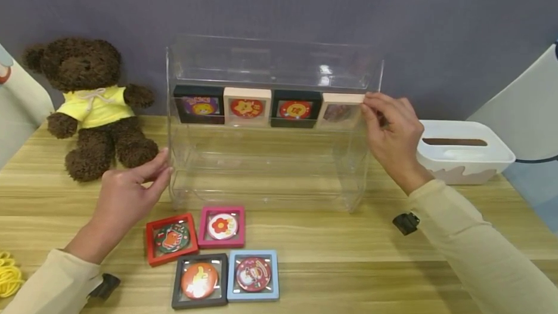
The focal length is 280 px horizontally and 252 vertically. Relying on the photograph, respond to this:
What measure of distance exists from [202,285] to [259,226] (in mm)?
125

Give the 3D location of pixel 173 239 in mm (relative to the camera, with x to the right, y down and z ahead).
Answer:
(-162, 139, 435)

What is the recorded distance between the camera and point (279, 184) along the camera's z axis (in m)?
0.542

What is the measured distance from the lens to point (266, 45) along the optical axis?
0.480m

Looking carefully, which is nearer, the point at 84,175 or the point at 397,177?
the point at 397,177

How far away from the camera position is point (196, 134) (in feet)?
1.932

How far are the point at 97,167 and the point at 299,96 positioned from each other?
373 mm

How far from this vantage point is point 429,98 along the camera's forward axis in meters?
0.616

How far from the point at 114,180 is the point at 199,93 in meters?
0.171

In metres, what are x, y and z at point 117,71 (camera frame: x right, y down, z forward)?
(-0.316, -0.185, 0.520)

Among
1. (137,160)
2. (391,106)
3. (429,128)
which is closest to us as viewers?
(391,106)

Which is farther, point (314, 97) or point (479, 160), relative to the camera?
point (479, 160)

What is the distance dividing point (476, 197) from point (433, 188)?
317 mm

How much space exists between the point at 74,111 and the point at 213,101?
29.2cm

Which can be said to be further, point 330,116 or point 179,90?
point 330,116

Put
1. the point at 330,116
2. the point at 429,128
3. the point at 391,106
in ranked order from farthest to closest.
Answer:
the point at 429,128, the point at 330,116, the point at 391,106

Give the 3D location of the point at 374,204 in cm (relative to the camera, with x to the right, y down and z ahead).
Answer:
(17.7, 9.7, 53.4)

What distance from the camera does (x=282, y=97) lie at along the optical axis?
408 millimetres

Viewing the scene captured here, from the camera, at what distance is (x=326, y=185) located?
55.5 centimetres

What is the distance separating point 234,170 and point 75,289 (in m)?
0.309

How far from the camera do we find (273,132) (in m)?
0.613

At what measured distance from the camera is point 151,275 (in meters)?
0.406

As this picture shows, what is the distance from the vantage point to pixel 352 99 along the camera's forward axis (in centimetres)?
40.5
